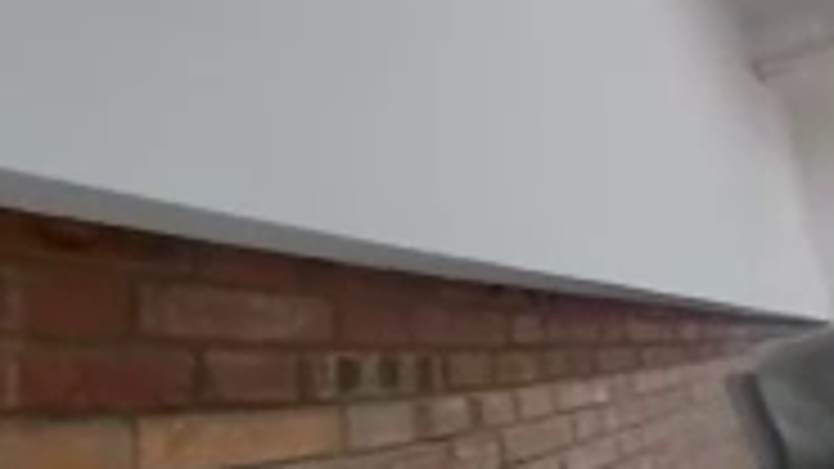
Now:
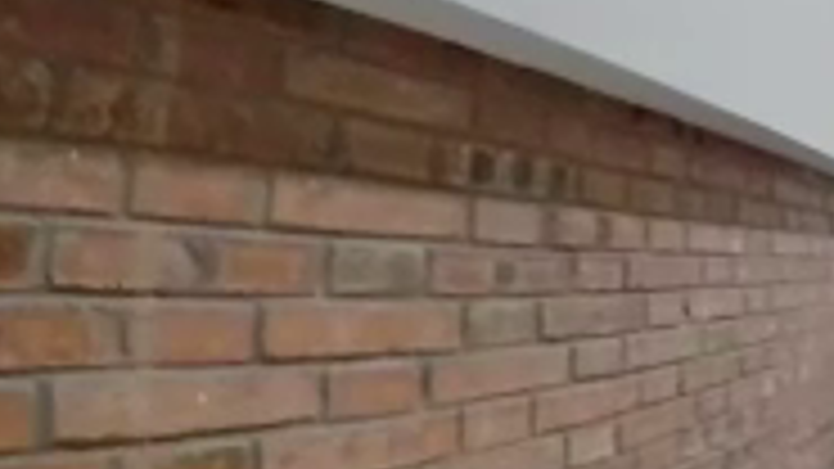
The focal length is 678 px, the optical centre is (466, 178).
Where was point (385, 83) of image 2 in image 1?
[242, 306]
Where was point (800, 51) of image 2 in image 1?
[634, 205]
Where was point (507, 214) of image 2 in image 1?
[378, 417]
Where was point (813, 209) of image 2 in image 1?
[666, 342]
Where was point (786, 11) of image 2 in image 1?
[617, 169]
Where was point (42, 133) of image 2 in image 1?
out of view
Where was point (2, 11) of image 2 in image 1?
out of view
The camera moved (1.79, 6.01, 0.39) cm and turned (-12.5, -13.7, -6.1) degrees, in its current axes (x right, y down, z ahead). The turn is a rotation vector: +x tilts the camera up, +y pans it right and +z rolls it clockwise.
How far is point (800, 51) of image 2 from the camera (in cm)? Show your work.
Match in image 1: (634, 205)
Lens distortion: too large to triangulate
Depth ≈ 107.4 cm
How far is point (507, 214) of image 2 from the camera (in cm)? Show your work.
Match in image 1: (378, 417)
Lens distortion: too large to triangulate
Depth ≈ 78.5 cm
